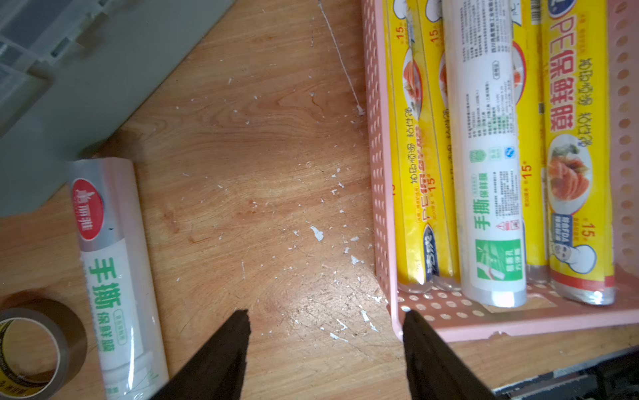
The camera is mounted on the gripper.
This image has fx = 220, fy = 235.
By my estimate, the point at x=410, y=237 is 9 inches from the camera.
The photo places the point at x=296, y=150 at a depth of 10 inches.
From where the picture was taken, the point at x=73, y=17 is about 5 inches away.
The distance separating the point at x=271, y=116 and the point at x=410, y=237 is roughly 8 inches.
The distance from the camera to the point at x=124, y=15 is 6 inches.
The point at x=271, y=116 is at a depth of 10 inches.
